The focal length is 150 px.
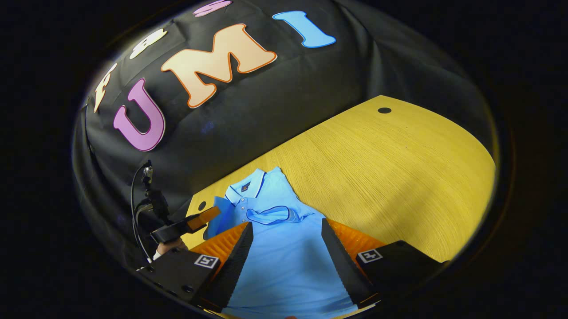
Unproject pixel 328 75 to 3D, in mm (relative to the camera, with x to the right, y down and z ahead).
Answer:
(167, -380, 427)

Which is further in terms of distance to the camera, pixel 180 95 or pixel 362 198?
pixel 180 95

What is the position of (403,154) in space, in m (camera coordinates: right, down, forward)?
(0.276, -0.023, 0.245)

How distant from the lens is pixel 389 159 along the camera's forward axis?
0.855 ft

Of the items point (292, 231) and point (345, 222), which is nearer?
point (345, 222)

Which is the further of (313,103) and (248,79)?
(313,103)

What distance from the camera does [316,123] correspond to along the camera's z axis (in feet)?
1.767

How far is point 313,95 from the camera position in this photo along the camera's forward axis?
18.31 inches

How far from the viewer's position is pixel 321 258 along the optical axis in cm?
18.3

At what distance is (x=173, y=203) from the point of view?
536mm

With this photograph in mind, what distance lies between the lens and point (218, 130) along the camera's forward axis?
44.9 centimetres

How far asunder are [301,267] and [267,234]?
114mm

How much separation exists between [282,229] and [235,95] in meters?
0.456

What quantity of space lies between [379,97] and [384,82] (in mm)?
147

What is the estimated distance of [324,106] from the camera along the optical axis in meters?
0.502

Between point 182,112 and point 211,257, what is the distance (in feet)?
1.629

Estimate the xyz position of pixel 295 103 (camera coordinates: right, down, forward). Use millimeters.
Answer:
(38, -243, 469)

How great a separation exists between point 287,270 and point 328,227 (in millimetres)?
160

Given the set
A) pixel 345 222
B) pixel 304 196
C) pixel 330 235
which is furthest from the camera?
pixel 304 196

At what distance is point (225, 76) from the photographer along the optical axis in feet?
1.140

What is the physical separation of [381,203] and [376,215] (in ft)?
0.093

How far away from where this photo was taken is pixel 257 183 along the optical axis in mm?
423

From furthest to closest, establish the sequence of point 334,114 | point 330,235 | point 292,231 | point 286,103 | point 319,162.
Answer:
1. point 334,114
2. point 286,103
3. point 319,162
4. point 292,231
5. point 330,235
